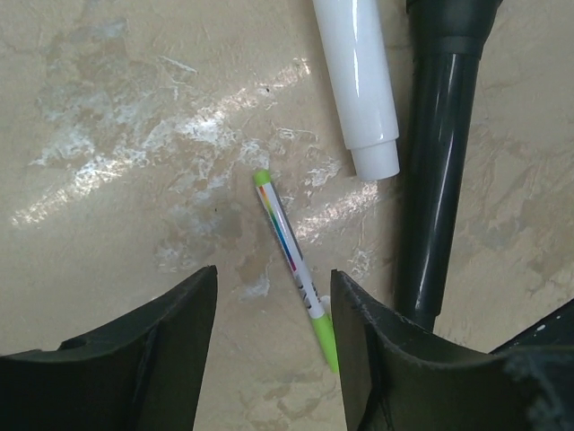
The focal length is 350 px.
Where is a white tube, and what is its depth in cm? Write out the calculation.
Pixel: (350, 22)
Endpoints: (333, 92), (389, 80)
Apparent size = √((389 − 333)² + (92 − 80)²) = 57 px
Physical size ≈ 3.1 cm
Depth = focal length × physical size / apparent size = 350 × 3.1 / 57 = 19.0 cm
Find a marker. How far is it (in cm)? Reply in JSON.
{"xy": [321, 322], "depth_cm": 22.6}
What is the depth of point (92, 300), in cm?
20.8
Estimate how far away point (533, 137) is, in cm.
24.0
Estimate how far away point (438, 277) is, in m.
0.213
